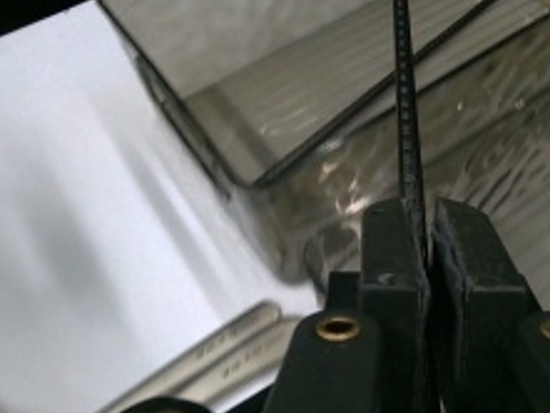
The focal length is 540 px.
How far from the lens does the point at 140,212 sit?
291mm

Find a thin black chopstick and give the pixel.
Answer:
[401,90]

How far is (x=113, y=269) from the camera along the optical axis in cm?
27.3

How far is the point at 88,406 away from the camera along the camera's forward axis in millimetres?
235

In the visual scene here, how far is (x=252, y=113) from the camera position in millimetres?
316

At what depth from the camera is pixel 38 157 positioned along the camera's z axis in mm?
331

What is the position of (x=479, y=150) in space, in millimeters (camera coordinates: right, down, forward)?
(74, -20, 188)

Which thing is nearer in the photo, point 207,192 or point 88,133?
point 207,192

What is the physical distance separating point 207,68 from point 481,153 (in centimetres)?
19.0

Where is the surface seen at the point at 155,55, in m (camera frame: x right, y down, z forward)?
(-0.063, -0.082, 0.309)

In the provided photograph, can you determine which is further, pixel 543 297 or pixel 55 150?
pixel 55 150

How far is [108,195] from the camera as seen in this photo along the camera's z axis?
30.3cm

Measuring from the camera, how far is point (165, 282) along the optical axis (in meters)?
0.263

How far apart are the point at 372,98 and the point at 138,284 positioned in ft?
0.512

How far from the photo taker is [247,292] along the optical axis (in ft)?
0.817

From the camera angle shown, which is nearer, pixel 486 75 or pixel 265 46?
pixel 486 75

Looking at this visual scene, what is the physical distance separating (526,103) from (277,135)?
14.7 centimetres

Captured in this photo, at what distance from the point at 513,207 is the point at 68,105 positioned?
26.9 centimetres
